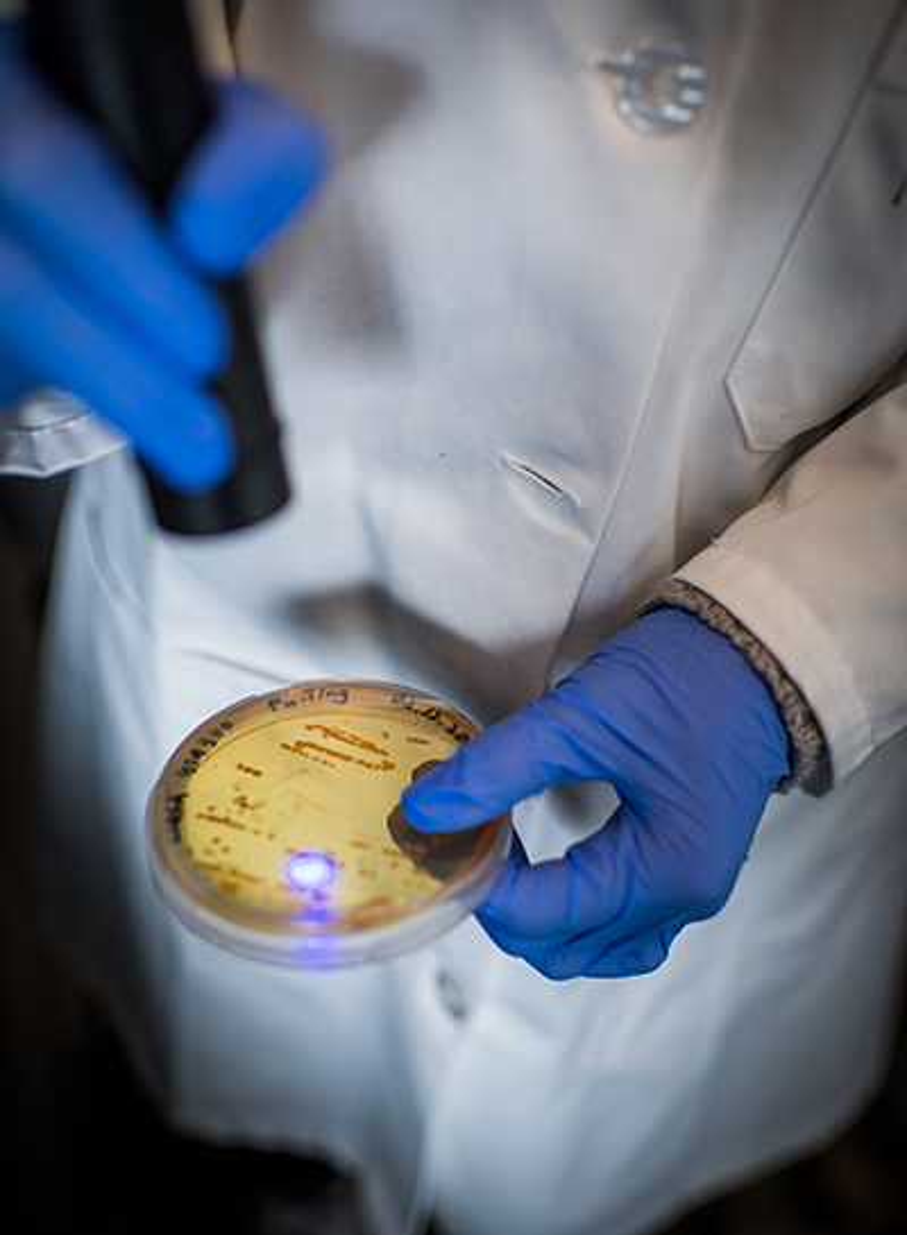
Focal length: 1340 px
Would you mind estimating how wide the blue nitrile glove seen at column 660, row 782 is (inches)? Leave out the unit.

4.0

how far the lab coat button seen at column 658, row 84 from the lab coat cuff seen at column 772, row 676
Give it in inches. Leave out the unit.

6.0

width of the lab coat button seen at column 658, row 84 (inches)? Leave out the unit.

0.9

